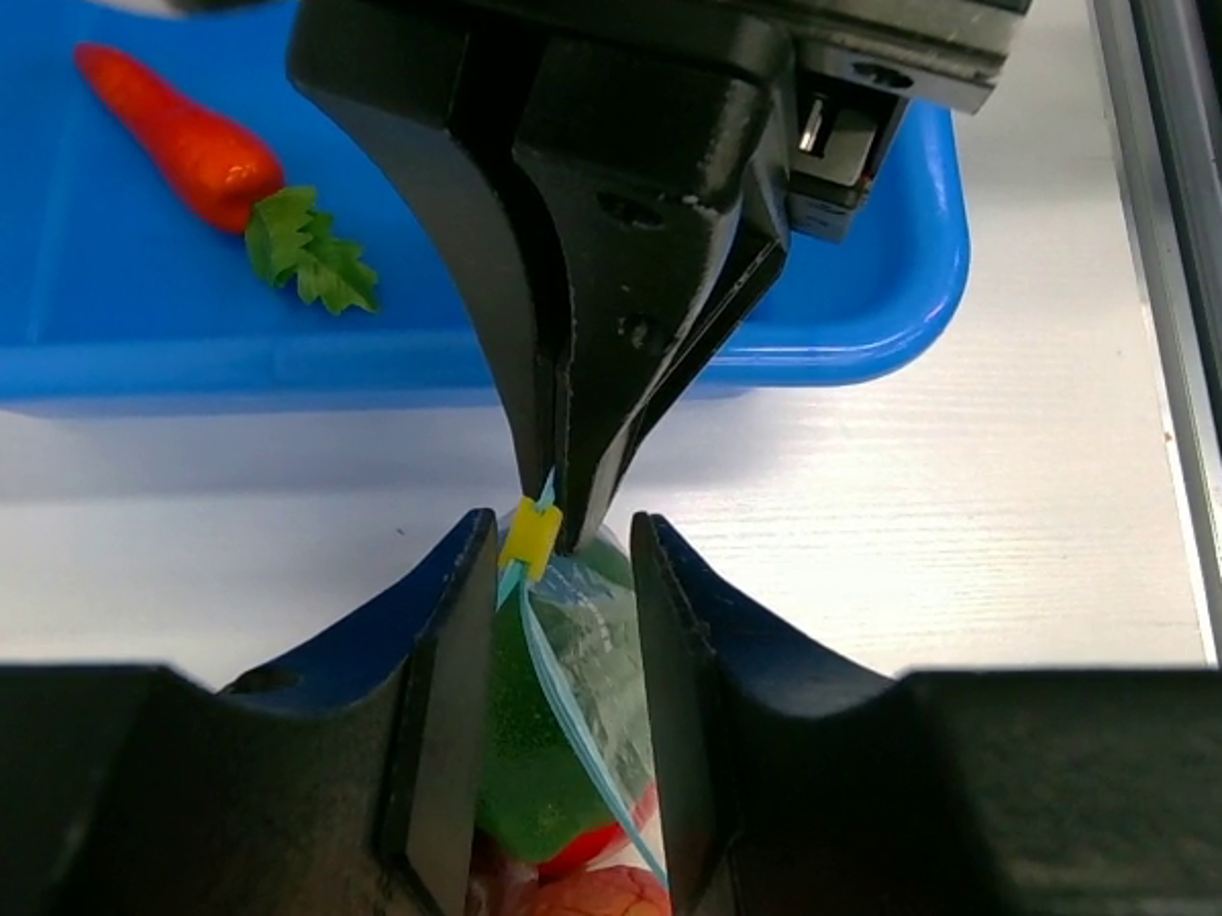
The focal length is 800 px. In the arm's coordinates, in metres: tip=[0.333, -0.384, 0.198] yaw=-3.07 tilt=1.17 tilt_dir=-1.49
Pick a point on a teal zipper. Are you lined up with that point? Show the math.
Teal zipper: at (576, 729)
Going straight down, the gripper lands at: (577, 559)
Error right in the picture: about -0.001 m
Error up in the picture: about -0.036 m
Picture right, in the arm's axes = (cos(yaw), sin(yaw)) = (cos(-3.07), sin(-3.07)) = (-0.997, -0.072)
Picture up, in the arm's axes = (-sin(yaw), cos(yaw)) = (0.072, -0.997)
Move = error right * picture right + error up * picture up = -0.001 * (-0.997, -0.072) + (-0.036) * (0.072, -0.997) = (-0.002, 0.036) m
New position = tip + move = (0.333, -0.384) + (-0.002, 0.036) = (0.331, -0.348) m
Length of the move = sqrt((-0.002)^2 + 0.036^2) = 0.036 m
Lined up (within 0.02 m)? 0.036 >= 0.02, so no
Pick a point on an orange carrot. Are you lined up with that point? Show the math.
Orange carrot: at (202, 137)
Going straight down, the gripper lands at: (577, 559)
Error right in the picture: about -0.167 m
Error up in the picture: about 0.195 m
Picture right, in the arm's axes = (cos(yaw), sin(yaw)) = (cos(-3.07), sin(-3.07)) = (-0.997, -0.072)
Picture up, in the arm's axes = (-sin(yaw), cos(yaw)) = (0.072, -0.997)
Move = error right * picture right + error up * picture up = -0.167 * (-0.997, -0.072) + 0.195 * (0.072, -0.997) = (0.181, -0.182) m
New position = tip + move = (0.333, -0.384) + (0.181, -0.182) = (0.514, -0.566) m
Length of the move = sqrt(0.181^2 + (-0.182)^2) = 0.257 m
Lined up (within 0.02 m)? 0.257 >= 0.02, so no
